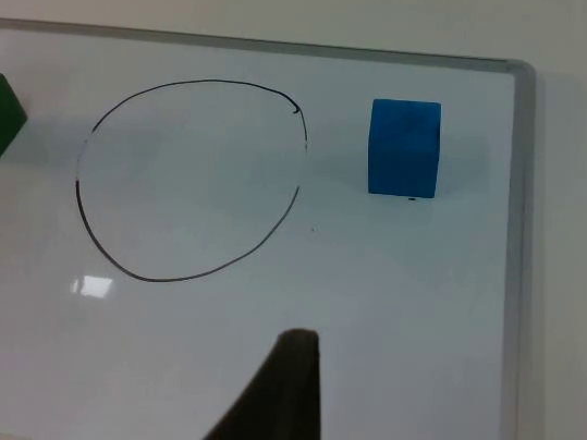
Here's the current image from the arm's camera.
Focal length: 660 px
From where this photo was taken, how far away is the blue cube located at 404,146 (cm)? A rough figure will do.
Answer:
44cm
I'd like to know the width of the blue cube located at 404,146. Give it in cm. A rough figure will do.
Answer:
5cm
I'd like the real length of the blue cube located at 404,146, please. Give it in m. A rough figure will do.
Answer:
0.07m
